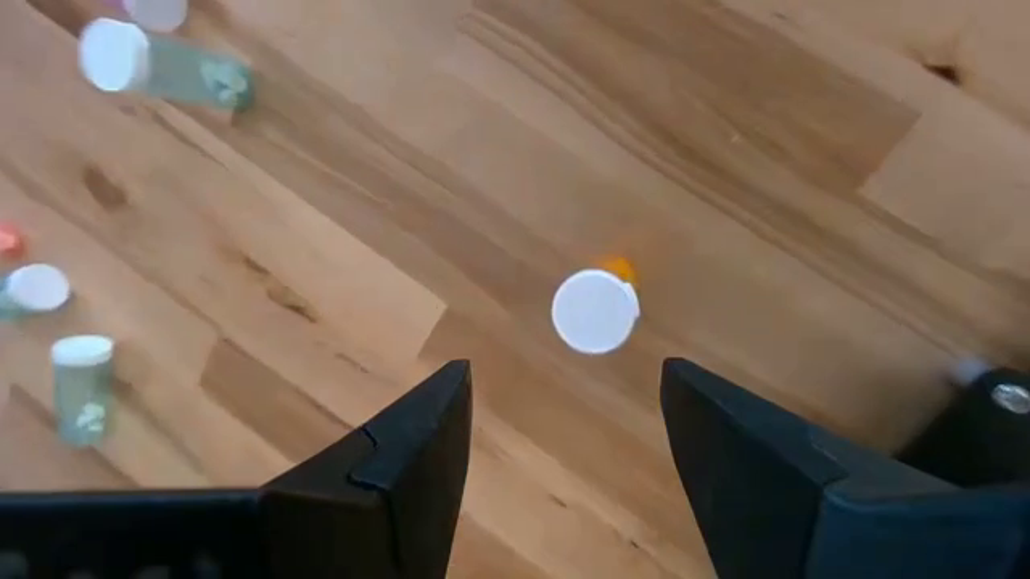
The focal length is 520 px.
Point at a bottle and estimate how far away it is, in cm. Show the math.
Location: (137, 61)
Edges: (161, 97), (170, 38)
Size in pixels = √((170 - 161)² + (97 - 38)²) = 60 px
Physical size ≈ 2.4 cm
Depth = focal length × physical size / size in pixels = 520 × 2.4 / 60 = 20.8 cm
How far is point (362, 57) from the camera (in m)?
0.24
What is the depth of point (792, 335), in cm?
21.0
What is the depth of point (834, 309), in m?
0.20
